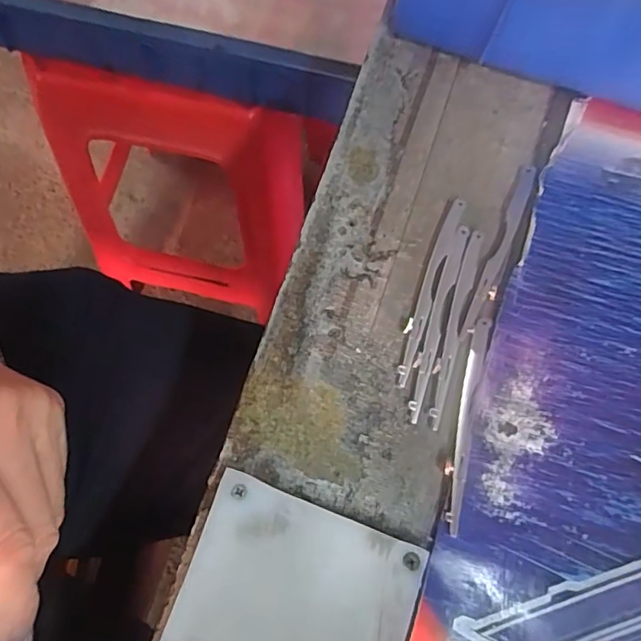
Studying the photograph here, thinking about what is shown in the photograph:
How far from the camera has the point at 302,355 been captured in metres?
0.259

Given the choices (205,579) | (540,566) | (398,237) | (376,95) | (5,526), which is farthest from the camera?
(376,95)

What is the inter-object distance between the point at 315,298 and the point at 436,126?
12.0 centimetres

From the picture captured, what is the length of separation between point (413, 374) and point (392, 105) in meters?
0.153

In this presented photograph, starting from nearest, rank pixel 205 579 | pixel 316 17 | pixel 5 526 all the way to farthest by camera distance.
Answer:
pixel 5 526
pixel 205 579
pixel 316 17

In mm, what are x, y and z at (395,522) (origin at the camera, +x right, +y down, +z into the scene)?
(33, 91, 237)

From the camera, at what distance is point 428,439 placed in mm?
251

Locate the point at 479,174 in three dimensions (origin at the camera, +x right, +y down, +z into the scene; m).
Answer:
(0.081, -0.075, 0.304)

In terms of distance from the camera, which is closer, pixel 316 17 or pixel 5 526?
pixel 5 526

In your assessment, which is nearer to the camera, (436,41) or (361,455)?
(361,455)

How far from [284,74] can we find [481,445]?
34.0cm

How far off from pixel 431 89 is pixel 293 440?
0.688 ft

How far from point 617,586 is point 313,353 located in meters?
0.164

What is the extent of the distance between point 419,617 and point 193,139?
0.489 m

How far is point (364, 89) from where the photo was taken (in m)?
0.316

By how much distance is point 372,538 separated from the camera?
8.88 inches

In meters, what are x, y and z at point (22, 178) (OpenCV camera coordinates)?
(-0.601, -0.285, 1.044)

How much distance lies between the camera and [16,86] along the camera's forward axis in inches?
43.60

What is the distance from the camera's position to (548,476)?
250 millimetres

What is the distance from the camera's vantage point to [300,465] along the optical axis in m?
0.241

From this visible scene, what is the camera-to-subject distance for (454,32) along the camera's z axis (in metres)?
0.309

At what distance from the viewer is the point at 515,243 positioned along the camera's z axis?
0.947ft
